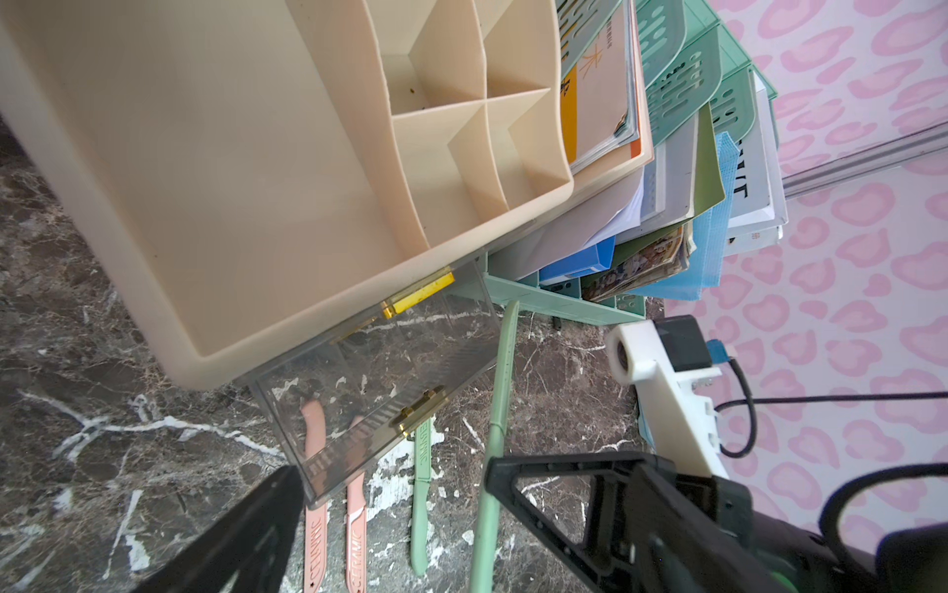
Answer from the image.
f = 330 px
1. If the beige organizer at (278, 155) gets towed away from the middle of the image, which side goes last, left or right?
Right.
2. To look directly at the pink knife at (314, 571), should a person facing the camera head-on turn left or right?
Right.
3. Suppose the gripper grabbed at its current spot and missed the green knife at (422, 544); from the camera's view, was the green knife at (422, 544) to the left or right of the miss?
Left.
